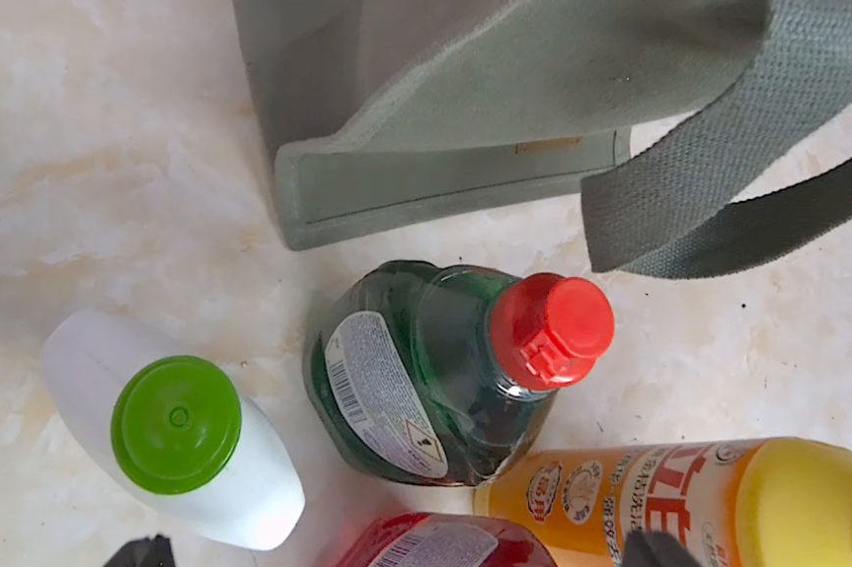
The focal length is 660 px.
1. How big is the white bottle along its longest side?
0.086 m
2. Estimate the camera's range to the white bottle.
0.143 m
